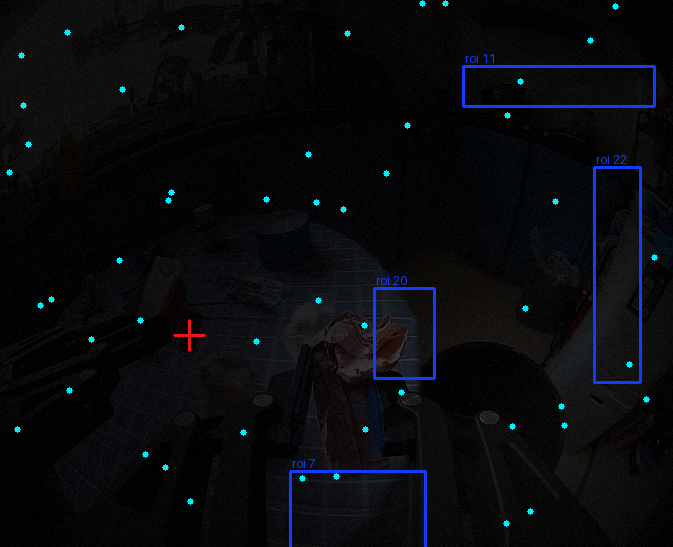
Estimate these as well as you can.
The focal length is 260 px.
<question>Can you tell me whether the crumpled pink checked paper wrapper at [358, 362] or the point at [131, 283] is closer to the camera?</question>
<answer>The crumpled pink checked paper wrapper at [358, 362]</answer>
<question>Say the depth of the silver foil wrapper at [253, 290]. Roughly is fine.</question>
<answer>~26 cm</answer>
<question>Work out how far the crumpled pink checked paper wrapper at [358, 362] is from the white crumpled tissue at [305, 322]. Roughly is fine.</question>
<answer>~13 cm</answer>
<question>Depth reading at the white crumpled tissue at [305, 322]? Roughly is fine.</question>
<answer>~22 cm</answer>
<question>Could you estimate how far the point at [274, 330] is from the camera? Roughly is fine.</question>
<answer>~25 cm</answer>
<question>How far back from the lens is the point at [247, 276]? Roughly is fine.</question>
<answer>~32 cm</answer>
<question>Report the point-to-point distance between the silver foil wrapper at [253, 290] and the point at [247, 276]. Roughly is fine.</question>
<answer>~6 cm</answer>
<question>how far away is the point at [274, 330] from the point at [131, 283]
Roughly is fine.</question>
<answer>~29 cm</answer>
